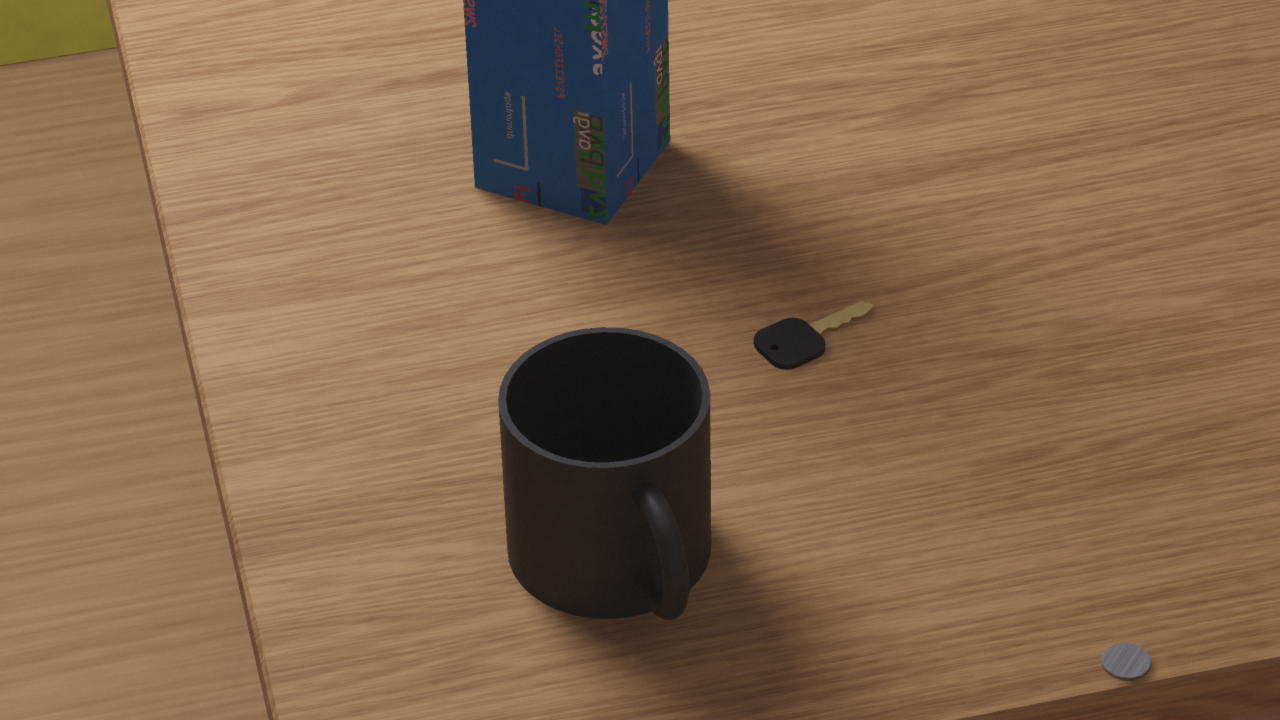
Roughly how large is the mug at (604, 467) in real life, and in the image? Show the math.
Real size ≈ 11.4 cm
Endpoints: (604, 327), (604, 618)
Size in pixels = 618 - 327 = 291 px
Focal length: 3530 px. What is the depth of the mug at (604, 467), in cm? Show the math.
Distance = focal length · real size / size in pixels = 3530 · 11.4 / 291 = 138.3 cm
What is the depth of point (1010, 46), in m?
1.654
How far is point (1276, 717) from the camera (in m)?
2.448
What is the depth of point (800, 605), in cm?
137.8
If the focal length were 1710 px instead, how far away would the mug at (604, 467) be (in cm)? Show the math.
Distance = focal length · real size / size in pixels = 1710 · 11.4 / 291 = 67.0 cm
